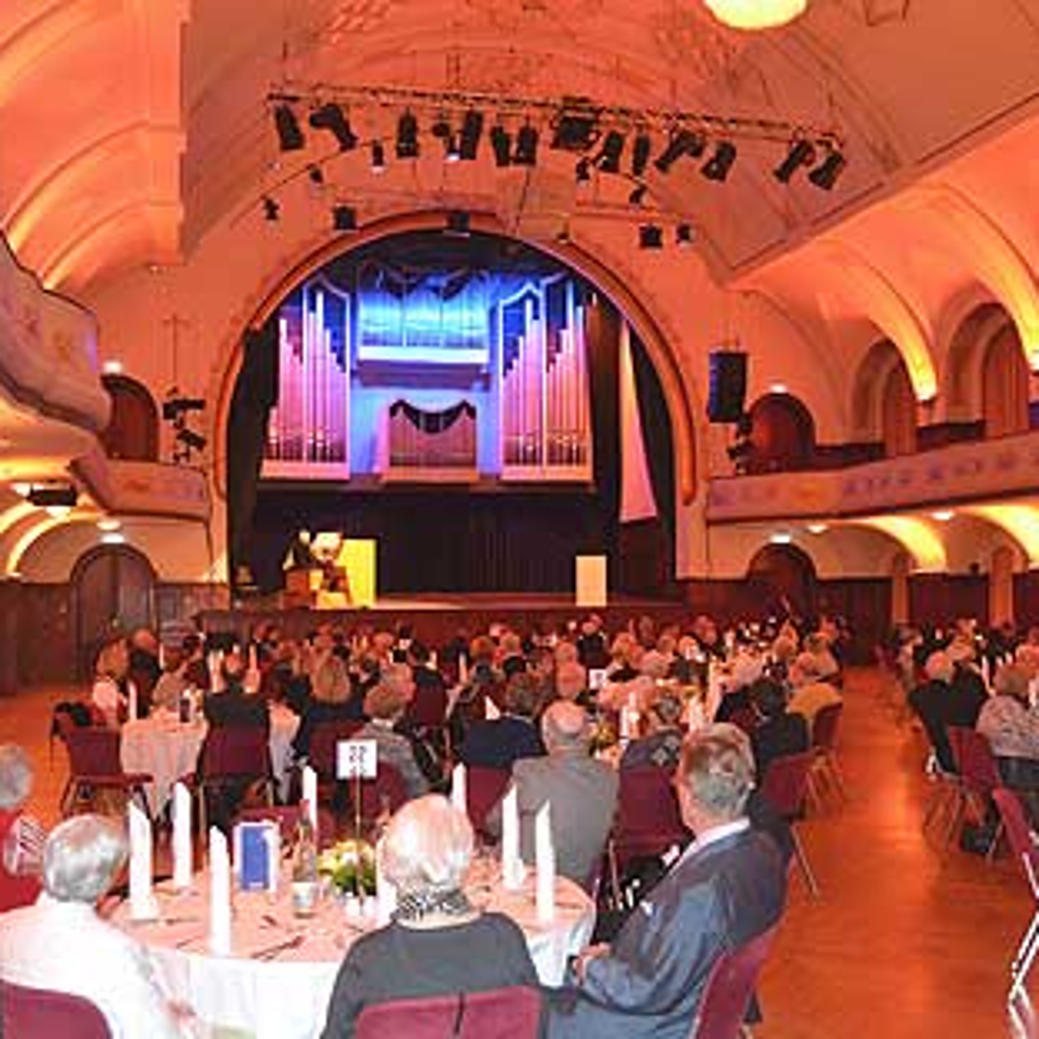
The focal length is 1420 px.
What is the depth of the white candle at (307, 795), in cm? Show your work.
Edges: (307, 764), (307, 835)
Physical span ≈ 26.8 cm
Span in the image = 835 - 764 = 71 px
Distance = focal length · physical span / span in the image = 1420 · 26.8 / 71 = 536.0 cm
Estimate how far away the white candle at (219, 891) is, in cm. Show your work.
Edges: (220, 831), (220, 956)
Physical span ≈ 38.3 cm
Span in the image = 956 - 831 = 125 px
Distance = focal length · physical span / span in the image = 1420 · 38.3 / 125 = 435.1 cm
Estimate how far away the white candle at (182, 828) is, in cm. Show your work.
Edges: (181, 781), (183, 888)
Physical span ≈ 38.4 cm
Span in the image = √((183 - 181)² + (888 - 781)²) = 107 px
Distance = focal length · physical span / span in the image = 1420 · 38.4 / 107 = 509.6 cm
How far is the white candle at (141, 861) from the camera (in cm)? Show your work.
Edges: (134, 801), (145, 921)
Physical span ≈ 40.2 cm
Span in the image = √((145 - 134)² + (921 - 801)²) = 121 px
Distance = focal length · physical span / span in the image = 1420 · 40.2 / 121 = 471.8 cm
